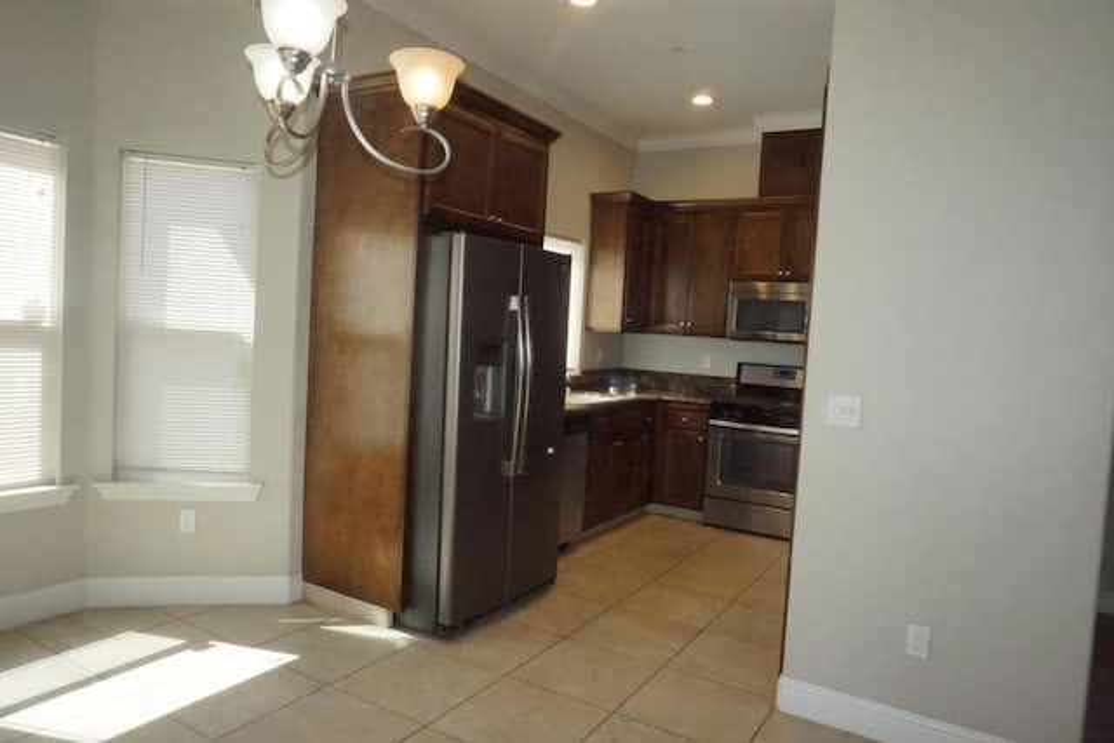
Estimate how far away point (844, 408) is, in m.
2.611
